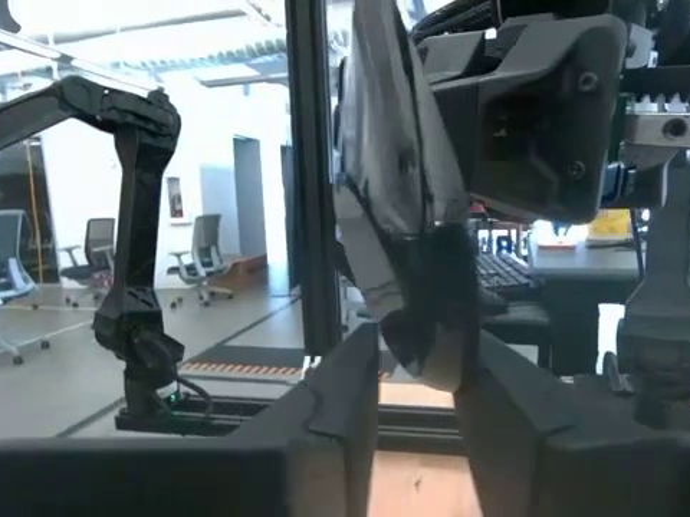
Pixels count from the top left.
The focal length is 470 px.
Input: How far does the spot at pixel (446,454) sit from the spot at pixel (515,42) in centimeters? Answer in JSON.
Output: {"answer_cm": 45}
Input: What distance is the spot at pixel (557,434) from the camera at in centimeters? Answer in JSON.
Output: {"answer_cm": 6}
Input: What is the depth value of the spot at pixel (433,460) in centimeters? Answer in JSON.
Output: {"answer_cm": 48}
Input: what is distance of the spot at pixel (515,42) to the camera
In centimeters, please. Answer in JSON.
Output: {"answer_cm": 14}
Input: Along the viewing direction, how far away is the spot at pixel (521,405) in centimeters? Answer in JSON.
Output: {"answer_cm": 7}
Input: Camera distance of the spot at pixel (71,339) in centimeters? Answer in JSON.
Output: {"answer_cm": 381}
